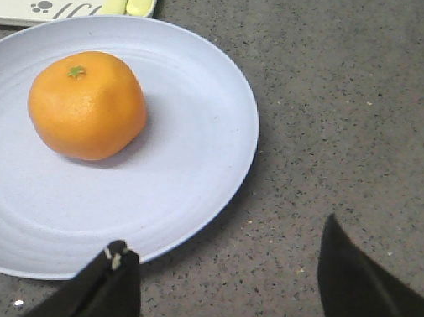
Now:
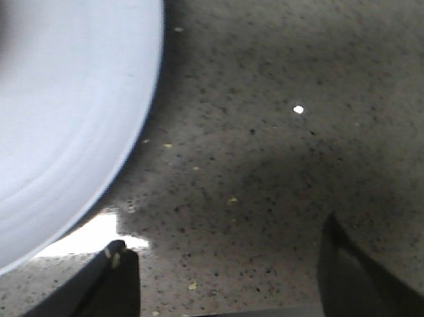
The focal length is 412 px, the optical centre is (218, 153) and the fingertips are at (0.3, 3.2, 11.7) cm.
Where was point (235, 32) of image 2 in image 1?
[300, 157]
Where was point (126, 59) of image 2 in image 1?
[228, 156]
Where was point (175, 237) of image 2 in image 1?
[249, 295]
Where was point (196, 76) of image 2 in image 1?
[273, 180]
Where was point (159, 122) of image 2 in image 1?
[243, 205]
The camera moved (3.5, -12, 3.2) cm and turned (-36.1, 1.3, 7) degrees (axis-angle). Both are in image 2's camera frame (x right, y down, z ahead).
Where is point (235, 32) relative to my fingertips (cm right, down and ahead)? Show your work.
In image 1: (300, 157)
Lens distortion: small
Corrected for the turn = (300, 157) rotated by (36.1, -1.3, -7) degrees = (289, -153)
Shift in y = -153 - 32 = -185 px
Pixels from centre = -153 - 153 = -306 px
Depth = (focal length * move down - pixels from centre * move ahead) / shift = (412 * (-12) - (-306) * 3.2) / (-185) = (-4944 - (-979.2)) / (-185) = -3964.8 / (-185) = 21.4 cm
Right of the camera = (x - centre x) * depth / focal length = (235 - 218) * 21.4 / 412 = 0.9 cm
Down from the camera = (y - centre y) * depth / focal length = (32 - 153) * 21.4 / 412 = -6.3 cm
Offset = (right, down, depth) - fingertips = (0.9, -6.3, 21.4) - (0.3, 3.2, 11.7) = (0.6, -9.5, 9.7) cm
Is that point where the fingertips would close? no
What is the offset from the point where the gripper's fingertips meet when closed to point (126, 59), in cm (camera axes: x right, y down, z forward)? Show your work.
In image 1: (228, 156)
Lens distortion: small
Corrected for the turn = (228, 156) rotated by (36.1, -1.3, -7) degrees = (201, -143)
Shift in y = -143 - 59 = -202 px
Pixels from centre = -143 - 153 = -296 px
Depth = (focal length * move down - pixels from centre * move ahead) / shift = (412 * (-12) - (-296) * 3.2) / (-202) = (-4944 - (-947.2)) / (-202) = -3996.8 / (-202) = 19.8 cm
Right of the camera = (x - centre x) * depth / focal length = (126 - 218) * 19.8 / 412 = -4.4 cm
Down from the camera = (y - centre y) * depth / focal length = (59 - 153) * 19.8 / 412 = -4.5 cm
Offset = (right, down, depth) - fingertips = (-4.4, -4.5, 19.8) - (0.3, 3.2, 11.7) = (-4.7, -7.7, 8.1) cm
Is that point where the fingertips would close? no
